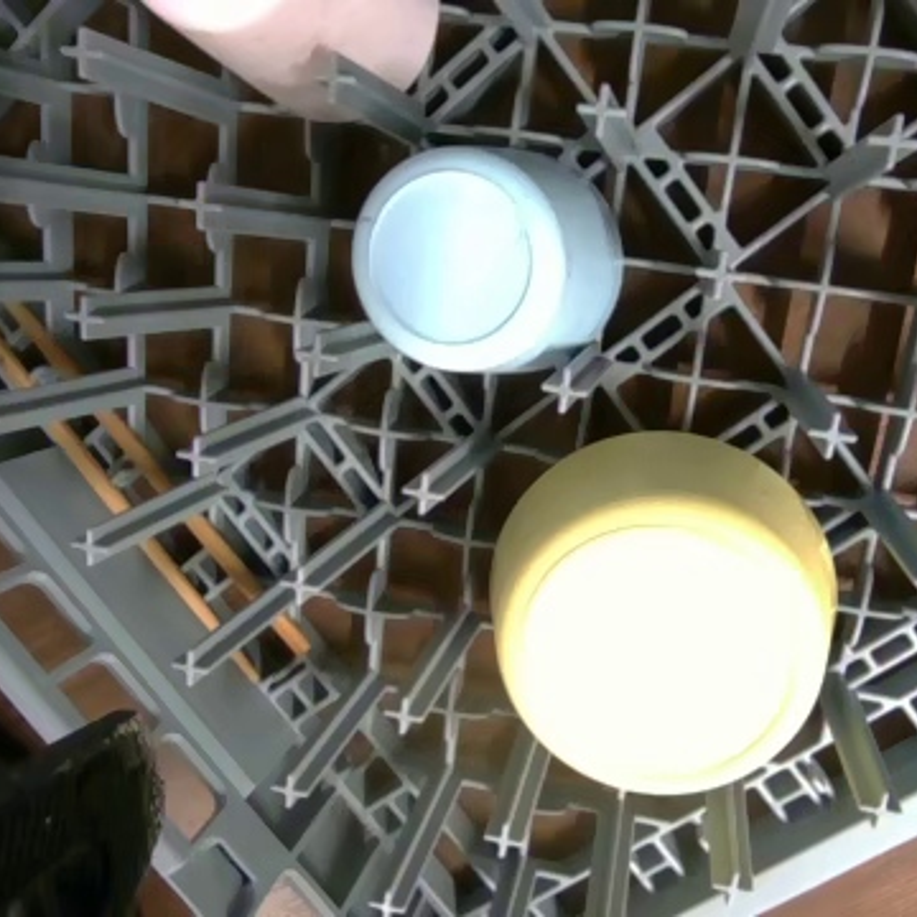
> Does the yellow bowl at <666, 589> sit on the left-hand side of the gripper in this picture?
No.
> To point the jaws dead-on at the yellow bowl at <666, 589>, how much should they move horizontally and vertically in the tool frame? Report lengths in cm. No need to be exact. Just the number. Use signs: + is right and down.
[3, 6]
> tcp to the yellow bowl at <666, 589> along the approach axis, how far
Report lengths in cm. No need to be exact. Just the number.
13
